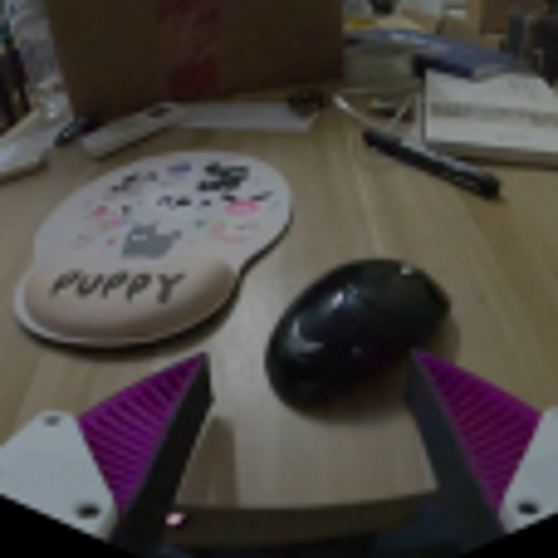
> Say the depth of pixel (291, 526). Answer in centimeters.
about 18.0 centimeters
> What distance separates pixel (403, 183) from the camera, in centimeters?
about 34.4 centimeters
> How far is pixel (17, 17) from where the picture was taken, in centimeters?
about 50.9 centimeters
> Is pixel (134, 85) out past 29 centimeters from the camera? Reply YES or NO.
YES
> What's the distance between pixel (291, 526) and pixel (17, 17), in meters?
about 0.767 meters
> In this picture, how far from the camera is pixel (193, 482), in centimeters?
about 18.2 centimeters
